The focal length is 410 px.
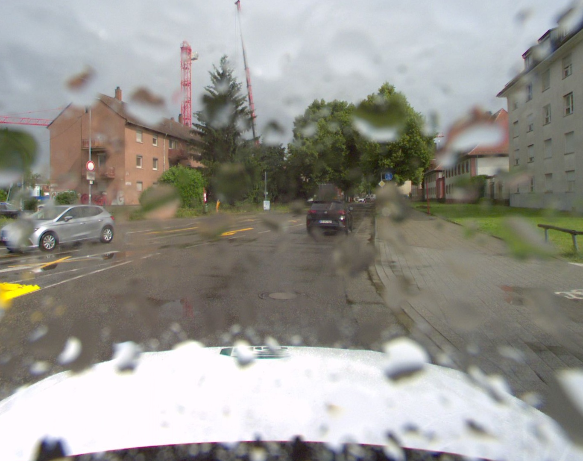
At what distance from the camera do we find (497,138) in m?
61.5

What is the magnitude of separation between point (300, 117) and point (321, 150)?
45.0 feet

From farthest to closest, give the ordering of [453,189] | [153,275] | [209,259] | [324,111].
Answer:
[453,189] → [324,111] → [209,259] → [153,275]

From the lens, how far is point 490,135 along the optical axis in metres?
61.9

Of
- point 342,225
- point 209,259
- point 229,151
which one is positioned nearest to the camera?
point 209,259

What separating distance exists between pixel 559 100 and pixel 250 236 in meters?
28.3

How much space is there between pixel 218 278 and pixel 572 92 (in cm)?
3232

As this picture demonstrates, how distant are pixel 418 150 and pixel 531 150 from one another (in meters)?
12.5

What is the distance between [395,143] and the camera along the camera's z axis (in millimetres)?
32931

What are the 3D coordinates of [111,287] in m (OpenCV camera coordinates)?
(-3.17, 0.97, 7.00)

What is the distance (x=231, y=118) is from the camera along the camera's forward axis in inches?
1877

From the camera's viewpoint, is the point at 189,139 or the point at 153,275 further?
the point at 189,139

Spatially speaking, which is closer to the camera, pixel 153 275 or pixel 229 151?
pixel 153 275

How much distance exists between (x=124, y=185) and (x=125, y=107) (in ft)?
34.9

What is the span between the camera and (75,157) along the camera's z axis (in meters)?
40.6

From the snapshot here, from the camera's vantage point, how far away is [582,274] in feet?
28.0

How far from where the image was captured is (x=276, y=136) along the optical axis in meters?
71.4

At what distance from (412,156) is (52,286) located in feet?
104

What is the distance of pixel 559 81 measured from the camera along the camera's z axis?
3233 cm

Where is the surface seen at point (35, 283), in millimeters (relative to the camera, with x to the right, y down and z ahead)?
(-4683, 948, 7174)

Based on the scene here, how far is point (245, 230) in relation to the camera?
20620 mm

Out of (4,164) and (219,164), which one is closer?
(219,164)

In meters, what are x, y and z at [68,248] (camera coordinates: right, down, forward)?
(-7.38, 0.59, 12.96)
